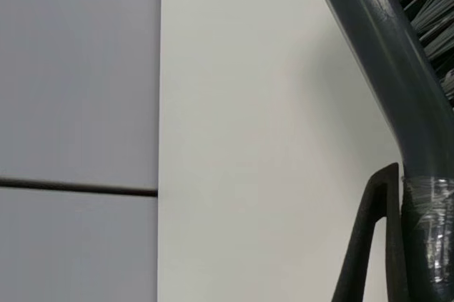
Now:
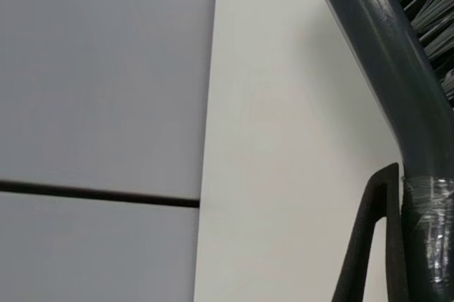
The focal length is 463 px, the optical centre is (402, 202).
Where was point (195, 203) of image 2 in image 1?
[152, 193]
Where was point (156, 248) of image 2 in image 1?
[125, 235]
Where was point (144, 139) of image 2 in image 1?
[106, 140]
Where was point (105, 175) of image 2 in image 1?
[74, 173]
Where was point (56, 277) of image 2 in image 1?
[36, 262]
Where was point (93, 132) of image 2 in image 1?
[60, 135]
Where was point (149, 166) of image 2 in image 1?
[113, 164]
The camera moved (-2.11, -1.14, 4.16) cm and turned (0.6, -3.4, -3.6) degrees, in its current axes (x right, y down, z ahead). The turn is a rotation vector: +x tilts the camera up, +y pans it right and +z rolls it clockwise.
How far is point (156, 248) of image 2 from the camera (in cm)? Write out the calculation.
Match in image 1: (125, 235)
Lens distortion: small
With the camera's turn undone = (125, 235) rotated by (-0.6, 3.4, 3.6) degrees = (159, 223)
Parallax in y = 223 - 248 = -25 px
Pixels from centre = 223 - 202 = 21 px
Depth = (focal length × move down - pixels from centre × move ahead) / parallax = (463 × (-1.14) - 21 × 4.16) / (-25) = (-527.82 - 87.36) / (-25) = -615.18 / (-25) = 24.6 cm
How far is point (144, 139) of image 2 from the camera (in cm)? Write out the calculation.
Match in image 1: (106, 140)
Lens distortion: small
With the camera's turn undone = (106, 140) rotated by (-0.6, 3.4, 3.6) degrees = (148, 130)
Parallax in y = 130 - 139 = -9 px, too small to triangulate
Depth by eye ≈ 24.3 cm
